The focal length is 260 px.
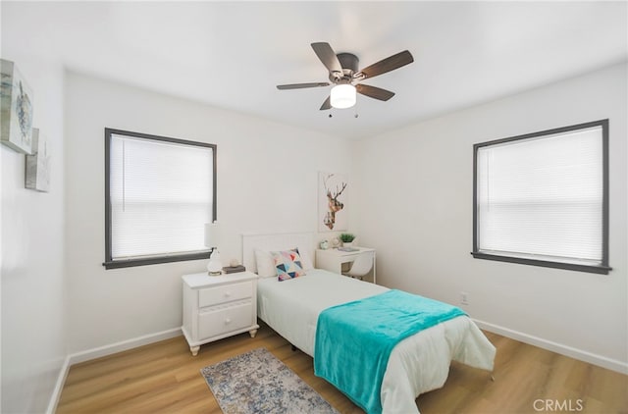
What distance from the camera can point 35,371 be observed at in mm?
1422

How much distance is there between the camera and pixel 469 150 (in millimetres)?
3201

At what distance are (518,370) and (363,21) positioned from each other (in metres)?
3.06

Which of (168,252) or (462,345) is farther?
(168,252)

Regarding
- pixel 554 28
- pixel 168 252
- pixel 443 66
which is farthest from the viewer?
pixel 168 252

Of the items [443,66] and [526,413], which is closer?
[526,413]

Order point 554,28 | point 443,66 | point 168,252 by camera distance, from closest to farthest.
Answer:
point 554,28 → point 443,66 → point 168,252

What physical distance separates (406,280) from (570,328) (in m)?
1.74

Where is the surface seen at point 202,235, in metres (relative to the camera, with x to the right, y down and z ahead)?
(-1.30, 0.34, 3.07)

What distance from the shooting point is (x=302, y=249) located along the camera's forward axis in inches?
152

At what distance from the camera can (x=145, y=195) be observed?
2.72 meters

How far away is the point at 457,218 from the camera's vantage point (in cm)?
331

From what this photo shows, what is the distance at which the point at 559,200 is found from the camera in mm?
2576

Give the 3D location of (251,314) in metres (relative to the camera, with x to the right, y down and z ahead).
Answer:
(-0.68, 1.17, 2.86)

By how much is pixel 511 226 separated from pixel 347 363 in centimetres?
239

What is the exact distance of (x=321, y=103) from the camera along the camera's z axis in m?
3.04

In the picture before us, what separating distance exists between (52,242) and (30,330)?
2.44 feet

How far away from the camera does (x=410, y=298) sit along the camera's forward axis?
2.41 meters

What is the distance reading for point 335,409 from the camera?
184 cm

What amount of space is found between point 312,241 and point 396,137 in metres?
2.05

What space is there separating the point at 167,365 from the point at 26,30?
2549 millimetres

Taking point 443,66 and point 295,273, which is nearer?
point 443,66

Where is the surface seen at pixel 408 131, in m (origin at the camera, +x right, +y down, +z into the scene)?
(1.39, -1.10, 3.85)
